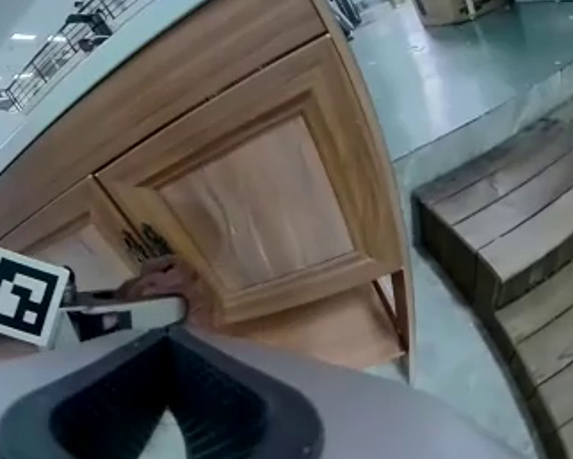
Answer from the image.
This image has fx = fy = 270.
[request] Which is closer to where the photo was taken from, the point at x=251, y=6 or the point at x=84, y=253?
[reply] The point at x=251, y=6
[request] I'd like to know how much farther the point at x=153, y=228 is than the point at x=146, y=36 from where the camera is. A rough figure will do.
[reply] 0.10 metres
[request] From where this photo was taken, how far away is the point at x=130, y=91? A rough figure will do.
[reply] 0.19 metres
